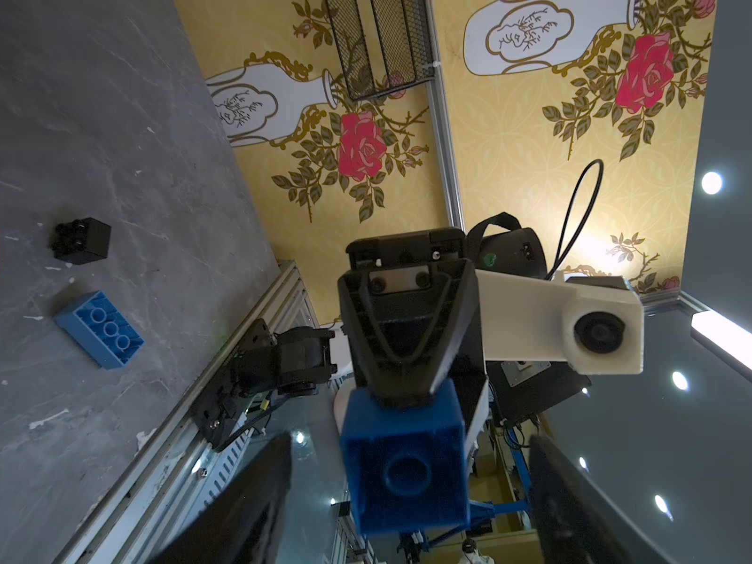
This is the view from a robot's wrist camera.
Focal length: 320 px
Q: How far is the blue brick at column 90, row 320 in front of your fingers, counting only the gripper's forward direction? I need it in millimetres. Just the number.
A: 168
Q: State whether the blue brick at column 90, row 320 appears left or right of the gripper.
A: left
